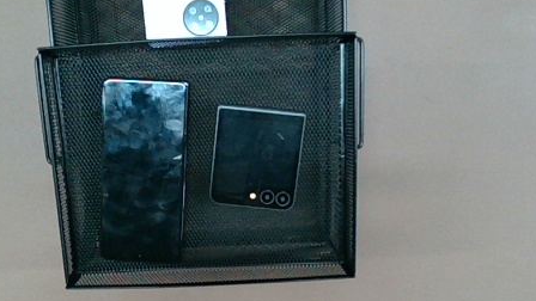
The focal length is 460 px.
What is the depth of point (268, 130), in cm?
38.5
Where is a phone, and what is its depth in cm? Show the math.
Location: (145, 111)
Edges: (141, 260), (145, 80)
Size in the image = √((145 − 141)² + (260 − 80)²) = 180 px
Real size ≈ 15.6 cm
Depth = focal length × real size / size in the image = 460 × 15.6 / 180 = 39.9 cm
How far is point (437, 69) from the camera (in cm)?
50.8
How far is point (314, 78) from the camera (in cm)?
41.4
